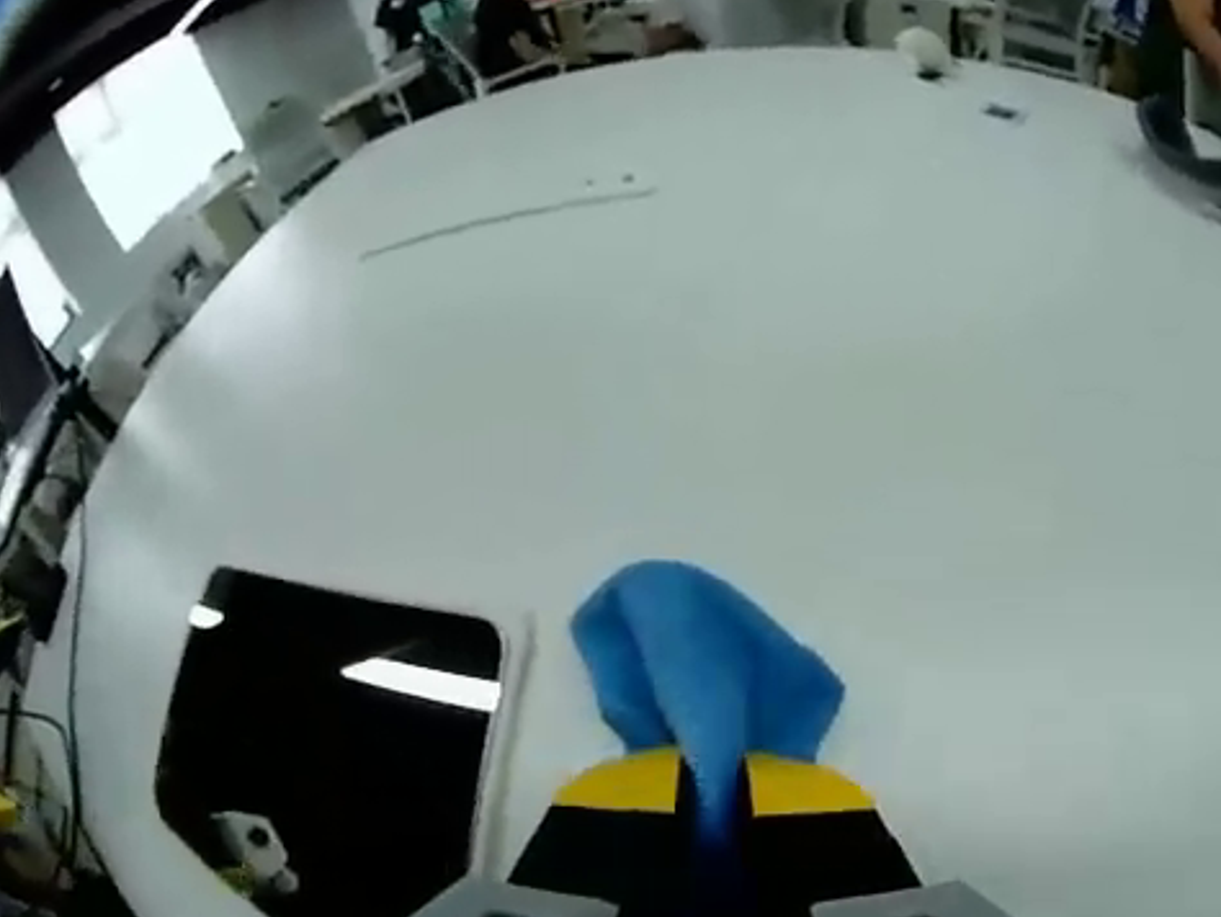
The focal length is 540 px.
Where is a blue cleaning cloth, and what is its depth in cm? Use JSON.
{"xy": [696, 676], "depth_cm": 10.9}
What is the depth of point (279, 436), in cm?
28.7
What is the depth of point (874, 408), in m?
0.22
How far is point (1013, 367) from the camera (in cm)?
21.8
